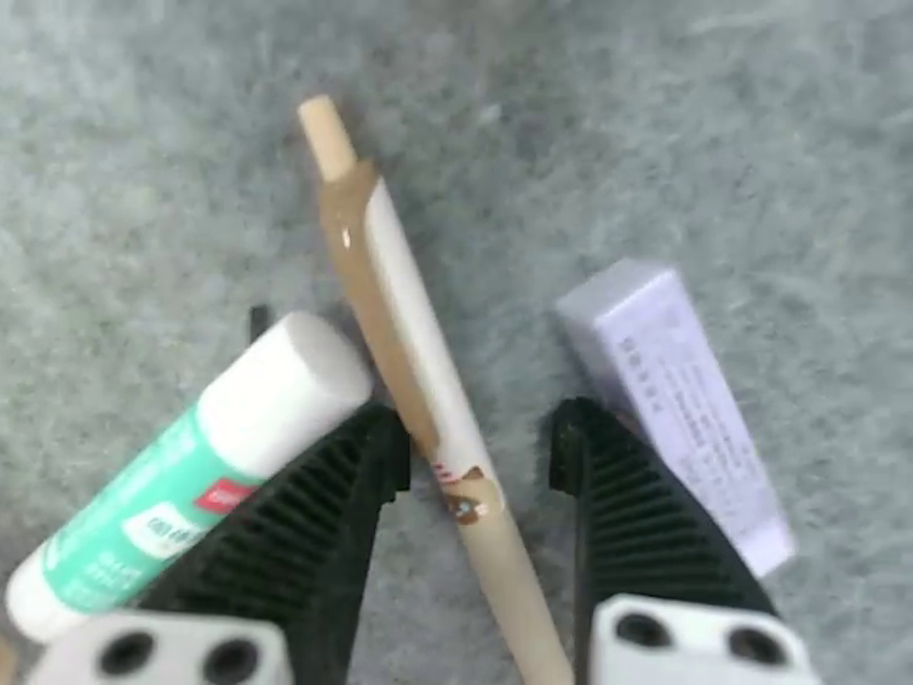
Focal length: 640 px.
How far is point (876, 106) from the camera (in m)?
0.12
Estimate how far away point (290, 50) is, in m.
0.12
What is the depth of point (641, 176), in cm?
12.9
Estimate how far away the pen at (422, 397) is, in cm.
12.2
